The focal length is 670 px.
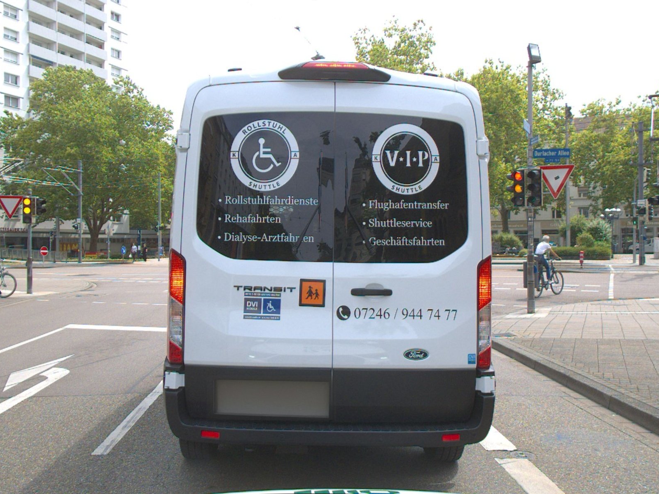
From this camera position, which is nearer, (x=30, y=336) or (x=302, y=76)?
(x=302, y=76)

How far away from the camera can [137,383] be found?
732cm

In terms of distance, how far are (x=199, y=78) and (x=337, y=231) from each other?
119 centimetres

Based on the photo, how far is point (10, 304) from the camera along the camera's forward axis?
18.2m

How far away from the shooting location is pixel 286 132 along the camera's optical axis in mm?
3807

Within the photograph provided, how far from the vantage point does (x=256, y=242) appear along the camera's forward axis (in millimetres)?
3742

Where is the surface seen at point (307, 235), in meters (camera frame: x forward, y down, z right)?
(3.81, -0.06, -0.13)

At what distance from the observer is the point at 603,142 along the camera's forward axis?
80215 millimetres

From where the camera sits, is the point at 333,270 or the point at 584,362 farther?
the point at 584,362

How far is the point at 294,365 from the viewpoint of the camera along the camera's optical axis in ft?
12.1

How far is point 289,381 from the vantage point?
12.5ft

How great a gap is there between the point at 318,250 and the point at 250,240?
40cm

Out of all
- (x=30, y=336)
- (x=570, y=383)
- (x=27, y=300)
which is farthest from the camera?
(x=27, y=300)

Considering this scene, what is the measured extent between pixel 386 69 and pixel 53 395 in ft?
16.5

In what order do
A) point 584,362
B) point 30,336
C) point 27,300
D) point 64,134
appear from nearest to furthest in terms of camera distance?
point 584,362 < point 30,336 < point 27,300 < point 64,134

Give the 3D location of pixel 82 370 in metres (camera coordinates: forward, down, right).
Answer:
(8.24, 1.47, -3.09)

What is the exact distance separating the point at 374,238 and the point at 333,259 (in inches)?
10.4

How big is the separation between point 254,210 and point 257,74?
2.55 feet

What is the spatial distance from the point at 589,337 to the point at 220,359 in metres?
7.86

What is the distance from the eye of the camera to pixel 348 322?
3.71 m

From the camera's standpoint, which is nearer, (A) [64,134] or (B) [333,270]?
(B) [333,270]

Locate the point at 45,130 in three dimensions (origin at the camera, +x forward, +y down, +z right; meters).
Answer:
(77.77, -13.20, -33.57)

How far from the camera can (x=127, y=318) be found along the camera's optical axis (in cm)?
1437
